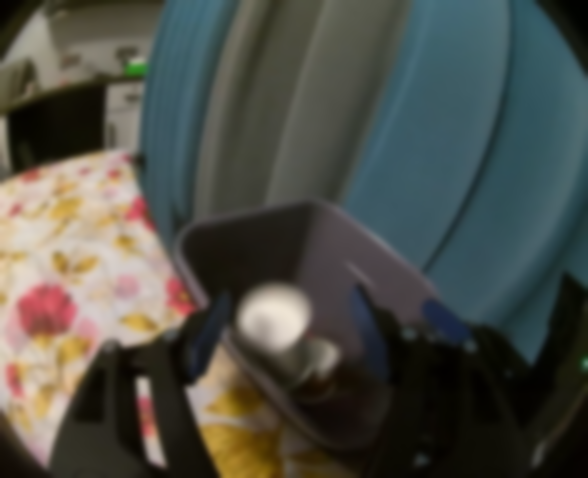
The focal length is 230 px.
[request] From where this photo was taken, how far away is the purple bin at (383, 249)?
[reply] The camera is 281 millimetres from the purple bin at (383, 249).
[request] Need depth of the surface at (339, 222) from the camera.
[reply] It's about 316 millimetres away.
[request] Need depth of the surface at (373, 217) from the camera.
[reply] Approximately 293 millimetres.
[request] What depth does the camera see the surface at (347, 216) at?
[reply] Looks like 310 millimetres.
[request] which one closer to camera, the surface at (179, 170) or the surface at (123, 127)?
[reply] The surface at (179, 170) is nearer.
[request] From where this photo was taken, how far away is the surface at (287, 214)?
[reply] I'd say 287 millimetres.
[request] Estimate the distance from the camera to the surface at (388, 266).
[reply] Depth: 281 millimetres.
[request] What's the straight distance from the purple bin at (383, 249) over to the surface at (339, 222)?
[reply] Just about 74 millimetres.
